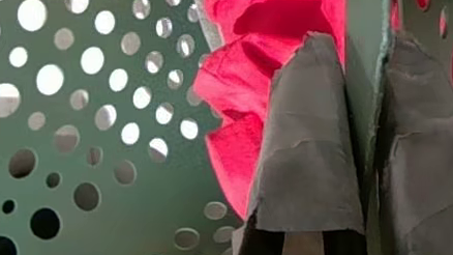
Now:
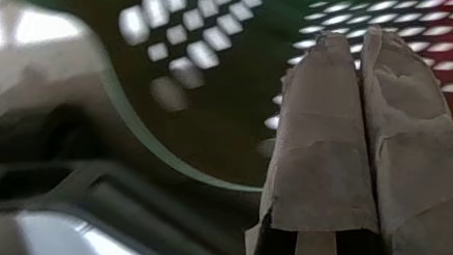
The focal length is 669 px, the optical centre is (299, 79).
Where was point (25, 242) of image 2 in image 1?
out of view
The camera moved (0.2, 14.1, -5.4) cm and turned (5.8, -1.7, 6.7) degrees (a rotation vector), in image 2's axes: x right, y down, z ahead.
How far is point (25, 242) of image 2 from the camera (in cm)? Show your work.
Match in image 1: out of view, so can't triangulate
Estimated depth ≈ 43.4 cm
